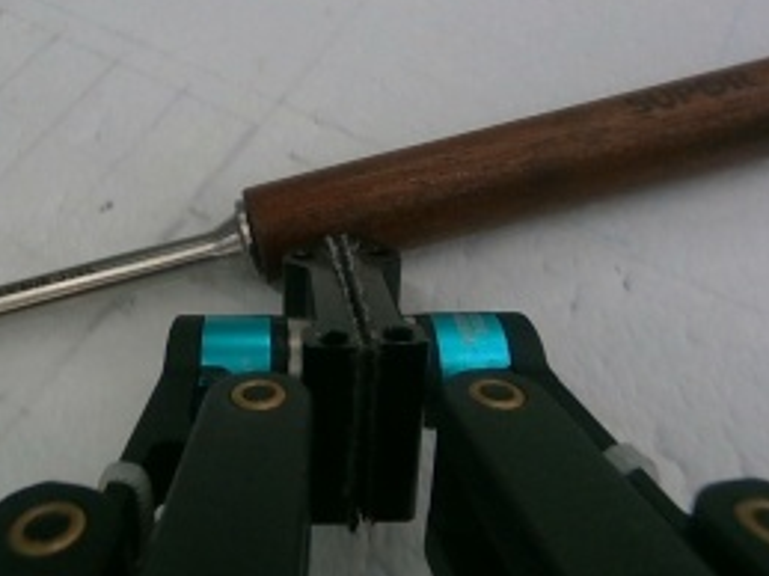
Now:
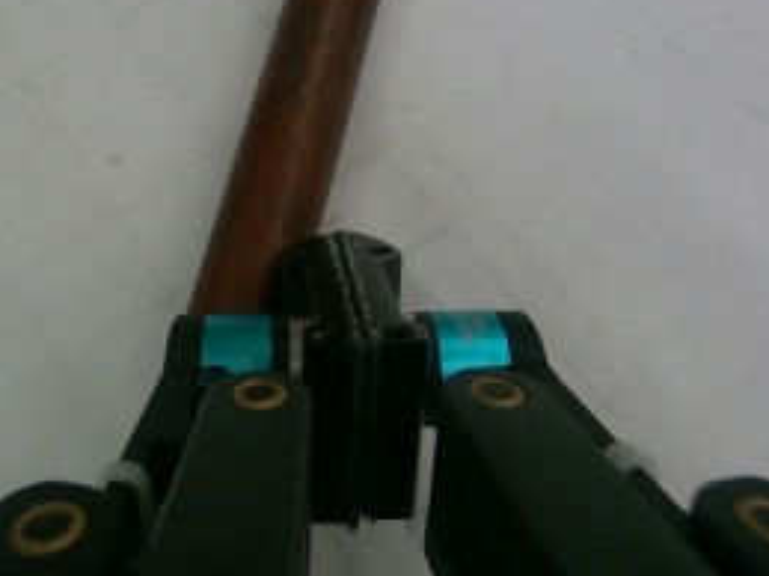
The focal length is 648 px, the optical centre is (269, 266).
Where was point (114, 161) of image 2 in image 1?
out of view
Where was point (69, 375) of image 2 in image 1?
out of view
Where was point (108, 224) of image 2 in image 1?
out of view
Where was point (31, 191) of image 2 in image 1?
out of view
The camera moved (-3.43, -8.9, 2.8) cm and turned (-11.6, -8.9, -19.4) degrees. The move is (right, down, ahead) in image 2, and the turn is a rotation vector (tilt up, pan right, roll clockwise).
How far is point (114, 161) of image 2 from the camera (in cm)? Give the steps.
Same point in image 1: out of view, so can't triangulate
Estimated depth: about 12.6 cm
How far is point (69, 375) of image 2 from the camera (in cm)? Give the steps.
Same point in image 1: out of view, so can't triangulate
Estimated depth: about 11.3 cm
